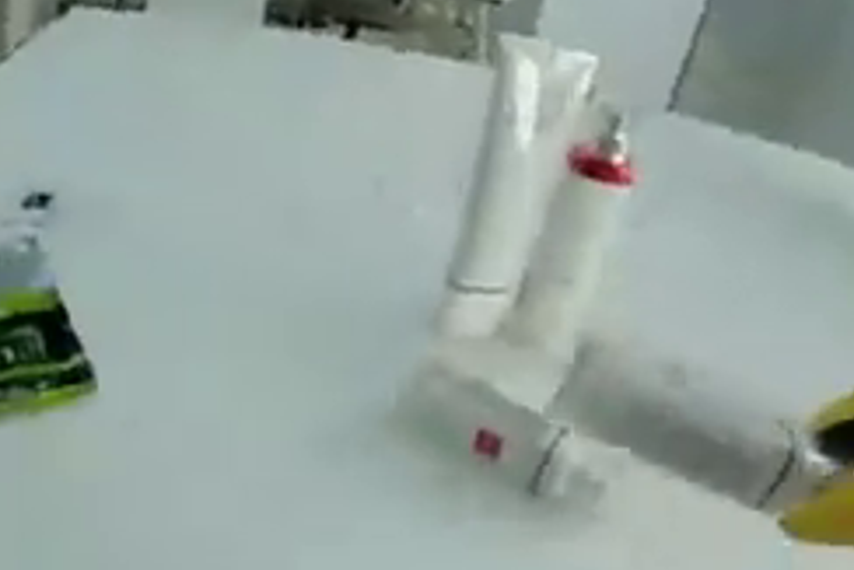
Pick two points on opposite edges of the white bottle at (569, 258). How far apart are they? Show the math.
True size ≈ 15.5 cm
Edges: (536, 347), (622, 121)
Size in the image = √((622 − 536)² + (347 − 121)²) = 242 px
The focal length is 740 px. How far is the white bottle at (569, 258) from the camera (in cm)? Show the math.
Depth = focal length × true size ÷ size in the image = 740 × 15.5 ÷ 242 = 47.4 cm
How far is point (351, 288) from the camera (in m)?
0.486
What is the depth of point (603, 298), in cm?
57.5
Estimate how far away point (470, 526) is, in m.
0.331
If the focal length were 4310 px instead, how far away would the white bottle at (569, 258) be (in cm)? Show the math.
Depth = focal length × true size ÷ size in the image = 4310 × 15.5 ÷ 242 = 276.1 cm
